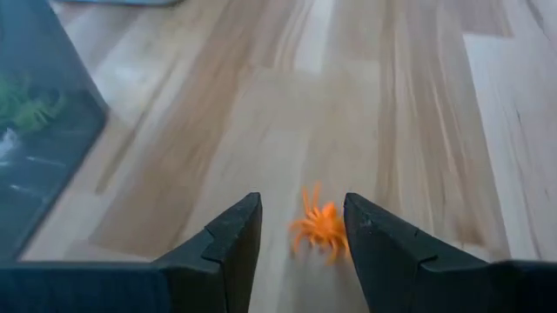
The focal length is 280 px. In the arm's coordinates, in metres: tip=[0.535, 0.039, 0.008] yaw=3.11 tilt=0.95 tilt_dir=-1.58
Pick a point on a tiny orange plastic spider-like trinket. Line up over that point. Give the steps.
Tiny orange plastic spider-like trinket: at (319, 227)
Spot straight below the gripper: (305, 221)
Error right in the image ≈ 0.006 m
Error up in the image ≈ -0.003 m
Image right, in the arm's axes = (cos(yaw), sin(yaw)) = (cos(3.11), sin(3.11)) = (-1.000, 0.032)
Image up, in the arm's axes = (-sin(yaw), cos(yaw)) = (-0.032, -1.000)
Move = error right × image right + error up × image up = 0.006 × (-1.000, 0.032) + (-0.003) × (-0.032, -1.000) = (-0.006, 0.003) m
Target = tip + move = (0.535, 0.039) + (-0.006, 0.003) = (0.529, 0.042) m
Length of the move = √((-0.006)² + 0.003²) = 0.007 m
Lined up before moving (within 0.02 m)? 0.007 < 0.02, so yes
